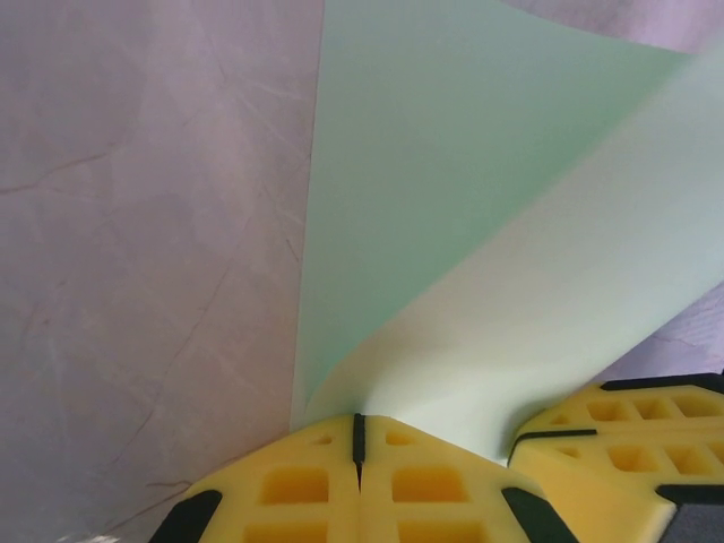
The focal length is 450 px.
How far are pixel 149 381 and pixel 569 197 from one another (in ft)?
0.33

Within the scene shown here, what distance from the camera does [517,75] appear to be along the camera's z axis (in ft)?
0.27

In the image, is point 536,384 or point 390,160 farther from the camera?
point 536,384

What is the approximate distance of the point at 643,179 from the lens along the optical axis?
0.13 metres

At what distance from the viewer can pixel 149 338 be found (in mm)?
62

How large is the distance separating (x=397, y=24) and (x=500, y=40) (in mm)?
23

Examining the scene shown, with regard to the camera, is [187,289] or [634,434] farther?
[634,434]

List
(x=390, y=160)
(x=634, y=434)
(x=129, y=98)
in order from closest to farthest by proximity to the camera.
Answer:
(x=129, y=98)
(x=390, y=160)
(x=634, y=434)

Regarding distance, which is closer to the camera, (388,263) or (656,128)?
(388,263)

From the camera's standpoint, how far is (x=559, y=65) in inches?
3.52

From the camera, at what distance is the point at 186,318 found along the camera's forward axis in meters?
0.06

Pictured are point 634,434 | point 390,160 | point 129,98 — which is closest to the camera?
point 129,98

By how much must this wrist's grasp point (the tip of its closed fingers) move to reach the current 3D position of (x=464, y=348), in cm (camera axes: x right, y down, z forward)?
(2.5, -1.7, 1.2)

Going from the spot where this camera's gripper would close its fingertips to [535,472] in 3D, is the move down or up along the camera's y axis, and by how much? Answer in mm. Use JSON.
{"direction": "down", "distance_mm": 23}

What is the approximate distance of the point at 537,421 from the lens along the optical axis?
5.39 inches

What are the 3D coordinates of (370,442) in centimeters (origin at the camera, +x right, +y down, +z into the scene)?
(0.3, 2.9, 7.6)

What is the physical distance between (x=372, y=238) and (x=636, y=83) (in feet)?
0.27

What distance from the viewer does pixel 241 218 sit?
0.210 ft

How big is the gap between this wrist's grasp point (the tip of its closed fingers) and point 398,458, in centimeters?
2.4

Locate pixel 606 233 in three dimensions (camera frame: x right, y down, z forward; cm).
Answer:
(7.2, -1.1, 12.7)

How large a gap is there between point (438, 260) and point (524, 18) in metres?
0.05

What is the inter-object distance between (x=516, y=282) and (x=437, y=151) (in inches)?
1.78

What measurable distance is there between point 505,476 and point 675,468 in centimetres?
7.6

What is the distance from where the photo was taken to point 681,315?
0.20 m

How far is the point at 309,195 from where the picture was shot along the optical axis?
69 mm

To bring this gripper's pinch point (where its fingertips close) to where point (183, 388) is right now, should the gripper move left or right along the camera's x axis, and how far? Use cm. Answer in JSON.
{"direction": "left", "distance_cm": 2.7}

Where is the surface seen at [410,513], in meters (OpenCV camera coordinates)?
(0.007, 0.031, 0.057)
